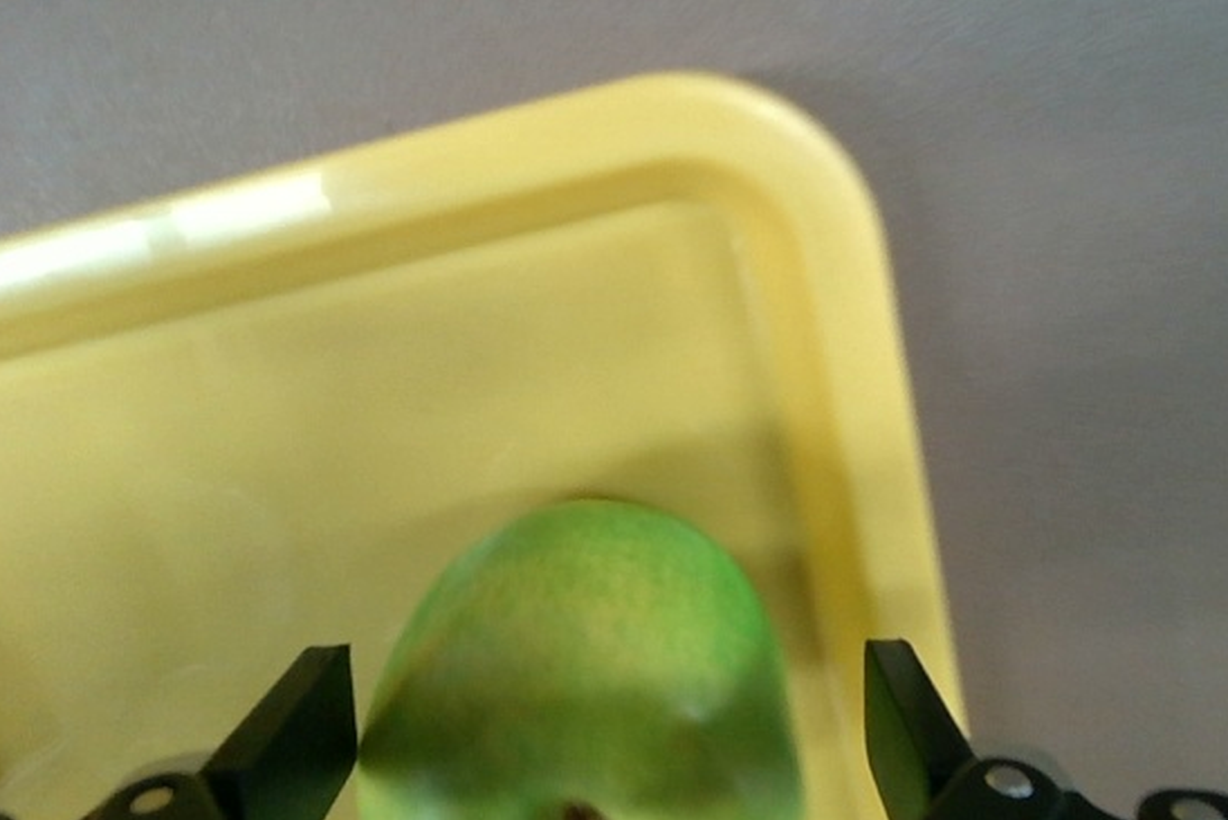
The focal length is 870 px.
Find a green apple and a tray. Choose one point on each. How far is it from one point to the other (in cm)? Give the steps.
Green apple: pixel (582, 699), depth ~ 13.0 cm
Tray: pixel (842, 250), depth ~ 14.7 cm
Offset across the image ~ 8.1 cm
Depth offset = 14.7 - 13.0 = 1.7 cm
Total distance = sqrt(offset across the image**2 + depth offset**2) = sqrt(8.1**2 + 1.7**2) = 8.3 cm
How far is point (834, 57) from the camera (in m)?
0.168
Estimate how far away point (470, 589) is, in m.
0.147
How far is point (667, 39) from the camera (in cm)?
16.8
